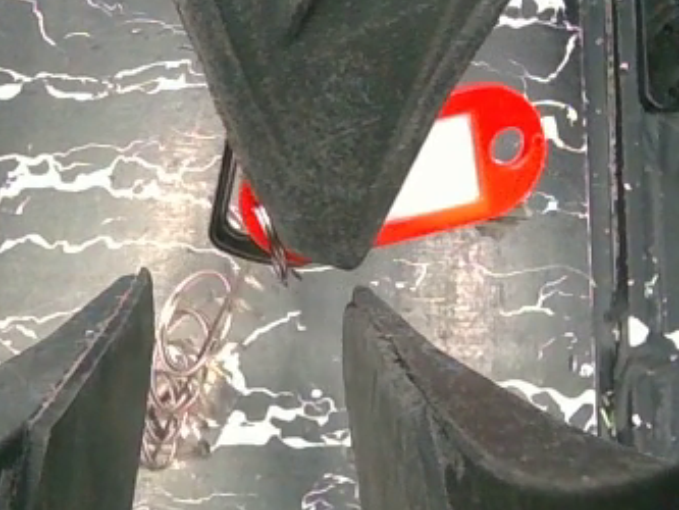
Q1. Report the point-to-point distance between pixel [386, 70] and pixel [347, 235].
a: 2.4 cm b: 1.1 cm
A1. a: 2.4 cm

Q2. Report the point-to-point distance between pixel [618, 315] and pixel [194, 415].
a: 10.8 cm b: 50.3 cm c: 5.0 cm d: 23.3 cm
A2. d: 23.3 cm

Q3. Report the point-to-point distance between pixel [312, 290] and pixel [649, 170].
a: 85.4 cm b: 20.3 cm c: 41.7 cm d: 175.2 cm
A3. b: 20.3 cm

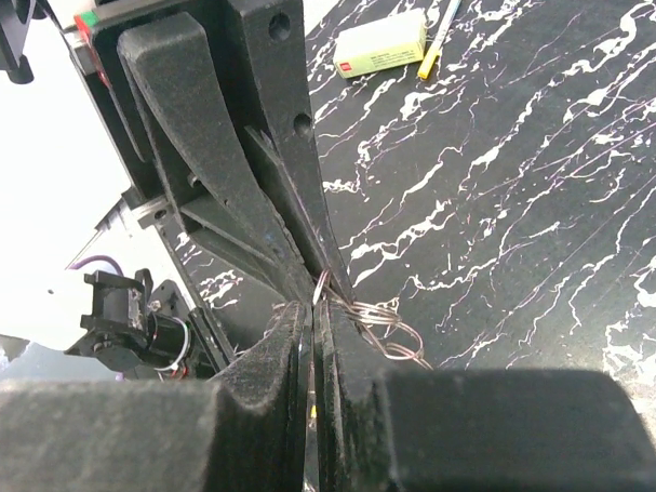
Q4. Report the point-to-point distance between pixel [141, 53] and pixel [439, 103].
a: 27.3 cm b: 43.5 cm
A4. b: 43.5 cm

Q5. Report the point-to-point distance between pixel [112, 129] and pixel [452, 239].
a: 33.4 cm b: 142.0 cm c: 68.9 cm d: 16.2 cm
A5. a: 33.4 cm

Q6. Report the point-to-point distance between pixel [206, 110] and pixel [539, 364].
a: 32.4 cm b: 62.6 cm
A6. a: 32.4 cm

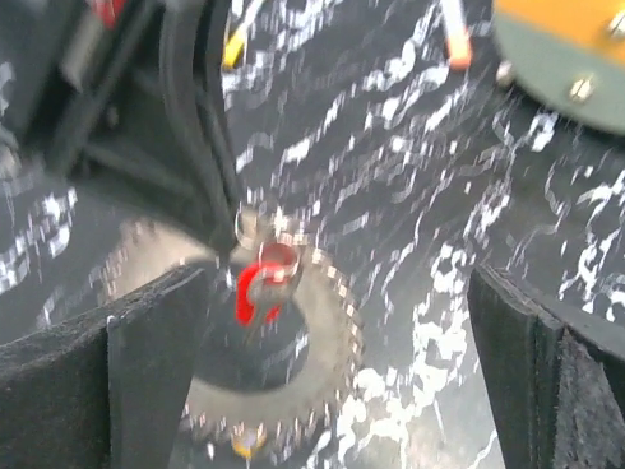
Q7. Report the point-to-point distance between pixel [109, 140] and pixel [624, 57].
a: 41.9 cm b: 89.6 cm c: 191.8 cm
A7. a: 41.9 cm

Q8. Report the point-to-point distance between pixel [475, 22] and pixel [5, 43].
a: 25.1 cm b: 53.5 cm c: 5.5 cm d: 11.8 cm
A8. b: 53.5 cm

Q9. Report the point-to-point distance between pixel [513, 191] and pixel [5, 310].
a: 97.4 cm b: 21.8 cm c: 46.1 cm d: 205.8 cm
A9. c: 46.1 cm

